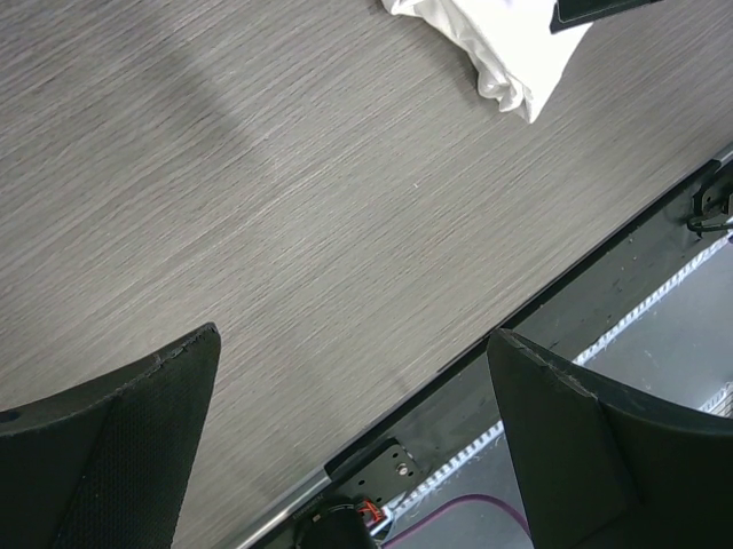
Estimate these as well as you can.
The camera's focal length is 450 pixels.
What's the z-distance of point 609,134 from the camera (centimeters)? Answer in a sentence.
The distance between the lens and point 609,134 is 38.9 centimeters.
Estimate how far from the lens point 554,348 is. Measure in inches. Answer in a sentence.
From where the picture was taken, point 554,348 is about 18.9 inches away.
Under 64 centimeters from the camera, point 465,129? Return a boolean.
true
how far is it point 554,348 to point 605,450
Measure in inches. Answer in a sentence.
Point 605,450 lies at a distance from point 554,348 of about 17.0 inches.
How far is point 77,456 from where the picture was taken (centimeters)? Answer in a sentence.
The depth of point 77,456 is 7.3 centimeters.
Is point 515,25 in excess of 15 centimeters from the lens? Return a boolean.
true
